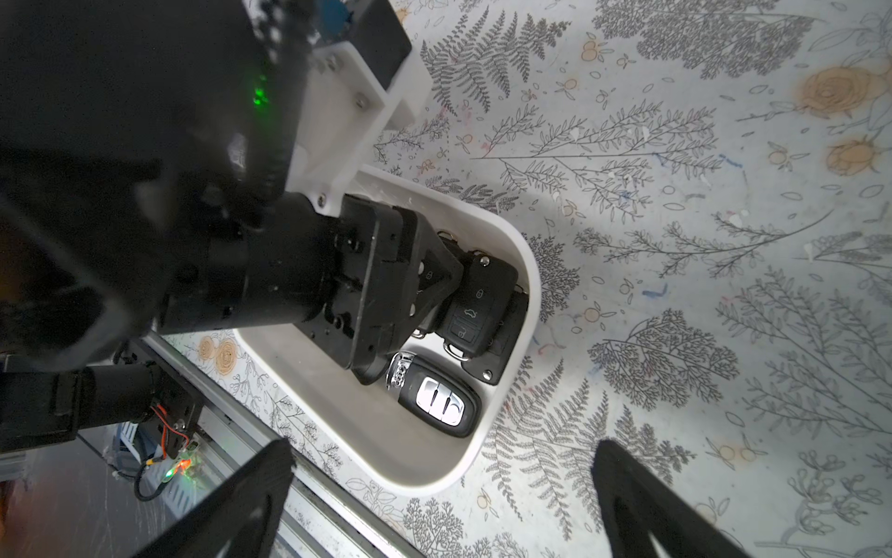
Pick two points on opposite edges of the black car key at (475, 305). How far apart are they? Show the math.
Physical span ~ 6.3 cm
Edge pixels: (456, 348), (498, 258)
Apparent span = sqrt((498 - 456)**2 + (348 - 258)**2) = 99 px
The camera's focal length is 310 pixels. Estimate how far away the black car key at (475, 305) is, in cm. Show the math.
Distance = focal length * physical span / apparent span = 310 * 6.3 / 99 = 19.7 cm
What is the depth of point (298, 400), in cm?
21.9
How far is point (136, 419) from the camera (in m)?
0.373
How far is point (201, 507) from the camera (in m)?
0.068
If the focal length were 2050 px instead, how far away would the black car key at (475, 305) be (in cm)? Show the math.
Distance = focal length * physical span / apparent span = 2050 * 6.3 / 99 = 130.5 cm
